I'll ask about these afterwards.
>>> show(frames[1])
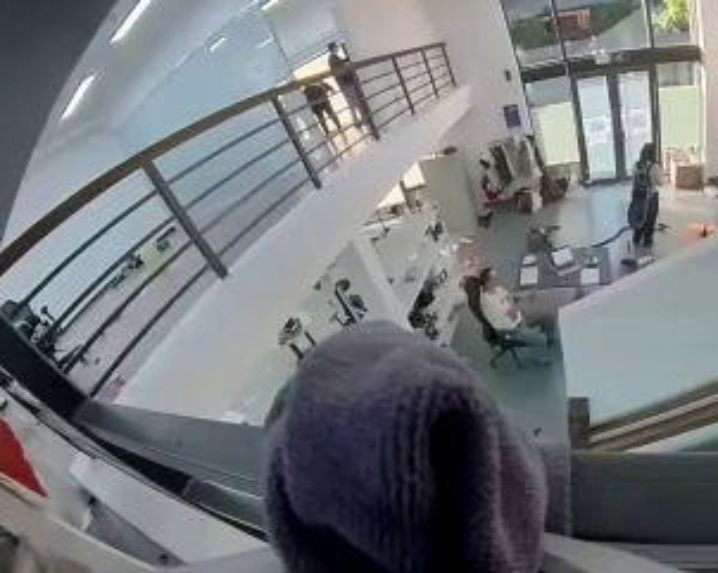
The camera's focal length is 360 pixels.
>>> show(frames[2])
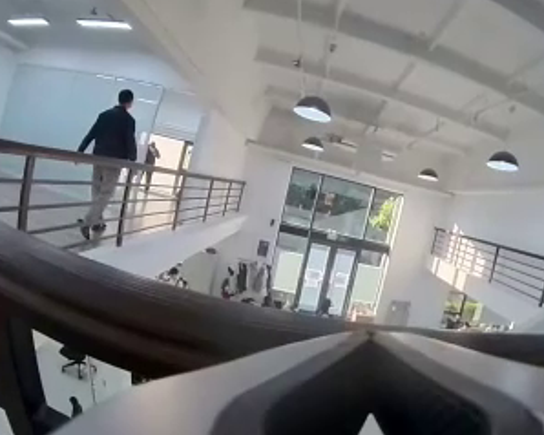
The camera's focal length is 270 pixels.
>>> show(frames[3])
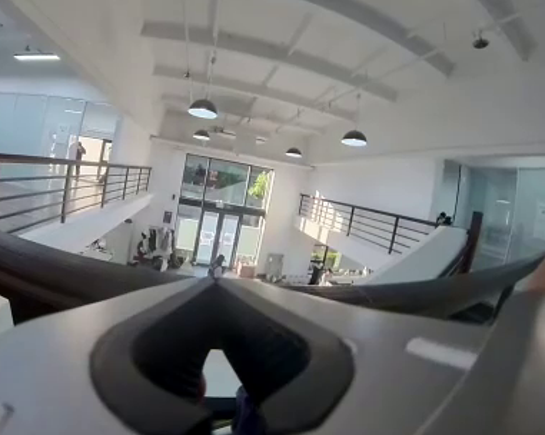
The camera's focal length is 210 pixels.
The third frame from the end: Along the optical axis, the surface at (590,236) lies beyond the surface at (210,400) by 10.1 ft.
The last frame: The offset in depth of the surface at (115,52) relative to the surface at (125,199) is -7.3 ft.
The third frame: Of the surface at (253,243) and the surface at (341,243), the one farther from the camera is the surface at (253,243).
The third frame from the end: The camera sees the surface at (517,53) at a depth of 18.3 ft.
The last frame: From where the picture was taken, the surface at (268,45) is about 10.1 ft away.
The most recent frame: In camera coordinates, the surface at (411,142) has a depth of 13.3 ft.
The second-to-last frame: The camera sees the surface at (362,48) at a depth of 11.8 ft.
